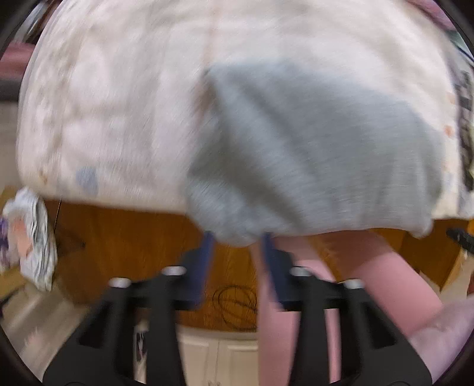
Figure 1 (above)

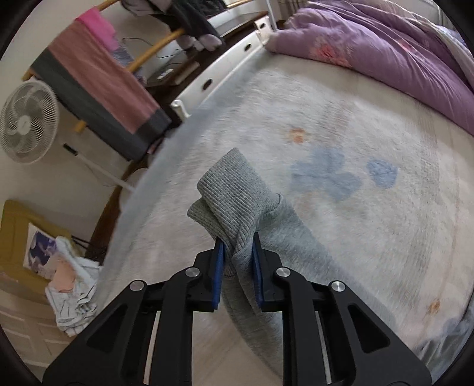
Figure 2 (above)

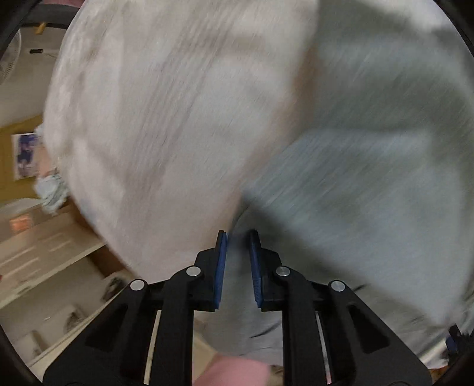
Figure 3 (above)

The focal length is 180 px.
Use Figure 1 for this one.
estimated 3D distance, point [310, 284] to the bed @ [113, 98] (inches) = 11.7
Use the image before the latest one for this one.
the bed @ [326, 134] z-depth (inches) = 11.4
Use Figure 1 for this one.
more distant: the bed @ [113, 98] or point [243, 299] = point [243, 299]
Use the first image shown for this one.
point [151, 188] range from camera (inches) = 9.4
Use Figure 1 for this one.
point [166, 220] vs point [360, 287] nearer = point [360, 287]
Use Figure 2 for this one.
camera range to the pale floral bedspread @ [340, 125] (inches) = 11.2
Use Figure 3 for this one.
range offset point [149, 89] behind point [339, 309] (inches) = 3.0
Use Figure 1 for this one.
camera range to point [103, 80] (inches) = 7.1
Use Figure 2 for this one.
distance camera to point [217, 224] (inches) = 4.6
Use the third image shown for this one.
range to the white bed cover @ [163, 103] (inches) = 5.0
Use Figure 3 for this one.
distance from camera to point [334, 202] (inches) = 3.6
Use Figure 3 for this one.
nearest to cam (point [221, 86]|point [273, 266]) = point [273, 266]
